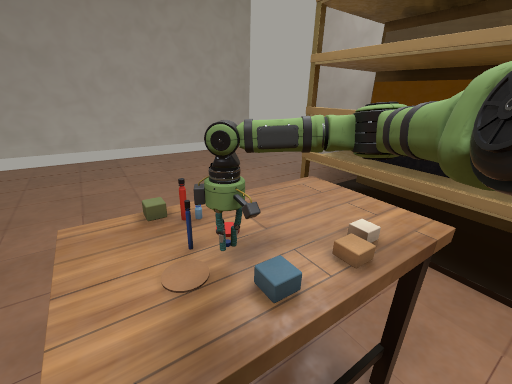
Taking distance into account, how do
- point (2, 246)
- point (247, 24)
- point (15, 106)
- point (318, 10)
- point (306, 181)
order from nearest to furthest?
point (306, 181) → point (2, 246) → point (318, 10) → point (15, 106) → point (247, 24)

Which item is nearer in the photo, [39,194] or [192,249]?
[192,249]

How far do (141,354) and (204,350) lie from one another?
0.093 meters

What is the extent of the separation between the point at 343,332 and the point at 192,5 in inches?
246.22

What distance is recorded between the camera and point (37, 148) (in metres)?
4.502

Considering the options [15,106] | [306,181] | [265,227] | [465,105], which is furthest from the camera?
[15,106]

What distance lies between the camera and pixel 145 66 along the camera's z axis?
5.035 m

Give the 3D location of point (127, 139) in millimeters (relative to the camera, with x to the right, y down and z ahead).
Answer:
(-2715, -1109, 5268)

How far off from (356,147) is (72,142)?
18.860 feet

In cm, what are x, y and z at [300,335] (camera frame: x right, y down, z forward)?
(7.6, 24.5, 42.6)

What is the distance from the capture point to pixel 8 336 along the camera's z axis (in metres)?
1.232

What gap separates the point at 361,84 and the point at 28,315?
4254 mm

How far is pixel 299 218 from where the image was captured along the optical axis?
795 mm

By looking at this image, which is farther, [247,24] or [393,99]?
[247,24]

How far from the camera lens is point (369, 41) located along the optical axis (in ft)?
11.311

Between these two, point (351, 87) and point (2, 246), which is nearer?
point (2, 246)

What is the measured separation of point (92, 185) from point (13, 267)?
167.3 centimetres

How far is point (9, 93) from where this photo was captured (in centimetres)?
408.9

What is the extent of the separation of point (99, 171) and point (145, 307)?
3.985 metres

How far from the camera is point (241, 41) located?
5971 millimetres

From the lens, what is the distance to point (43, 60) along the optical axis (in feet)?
13.744

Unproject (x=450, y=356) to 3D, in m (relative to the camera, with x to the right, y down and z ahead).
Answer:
(0.931, 0.788, 1.194)

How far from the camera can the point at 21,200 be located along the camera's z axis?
8.934 feet
